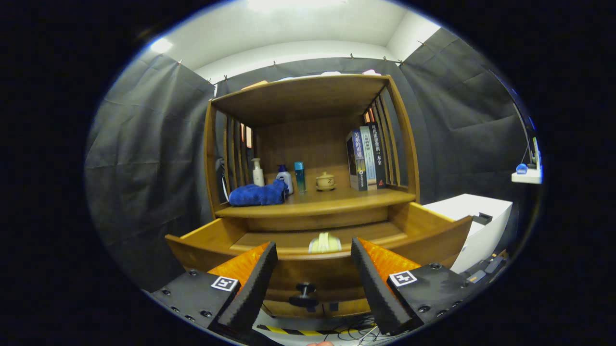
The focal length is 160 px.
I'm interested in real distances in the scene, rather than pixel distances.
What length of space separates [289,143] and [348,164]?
0.289 m

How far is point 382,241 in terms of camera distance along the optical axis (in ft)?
1.116

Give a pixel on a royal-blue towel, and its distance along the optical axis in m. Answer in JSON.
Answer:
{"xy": [257, 194], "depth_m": 0.427}

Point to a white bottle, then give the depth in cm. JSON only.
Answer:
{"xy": [258, 173], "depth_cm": 63.8}

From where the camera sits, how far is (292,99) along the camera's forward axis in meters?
0.463

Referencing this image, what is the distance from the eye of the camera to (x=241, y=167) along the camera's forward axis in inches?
22.16

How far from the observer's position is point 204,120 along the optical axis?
1063mm

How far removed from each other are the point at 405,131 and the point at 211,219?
1.299 meters

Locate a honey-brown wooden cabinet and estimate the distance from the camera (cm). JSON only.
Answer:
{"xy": [308, 144], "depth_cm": 70.4}

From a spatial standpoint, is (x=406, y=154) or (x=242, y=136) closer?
(x=406, y=154)

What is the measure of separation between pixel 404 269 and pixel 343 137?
2.258 feet

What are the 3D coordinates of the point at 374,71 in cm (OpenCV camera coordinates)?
(61.7, -122.0, 108.5)

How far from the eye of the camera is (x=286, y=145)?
0.710 m

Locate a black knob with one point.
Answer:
[304, 294]

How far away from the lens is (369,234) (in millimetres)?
395

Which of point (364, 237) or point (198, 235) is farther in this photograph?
point (364, 237)

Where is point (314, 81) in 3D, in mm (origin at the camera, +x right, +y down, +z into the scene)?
(6, -317, 362)

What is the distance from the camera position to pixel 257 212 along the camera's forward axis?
14.42 inches

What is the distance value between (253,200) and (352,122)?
585mm

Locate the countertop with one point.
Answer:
(337, 198)

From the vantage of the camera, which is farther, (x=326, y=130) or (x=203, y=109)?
(x=203, y=109)

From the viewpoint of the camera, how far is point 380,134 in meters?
0.502

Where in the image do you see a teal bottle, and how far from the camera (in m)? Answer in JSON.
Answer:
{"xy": [300, 176], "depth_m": 0.641}
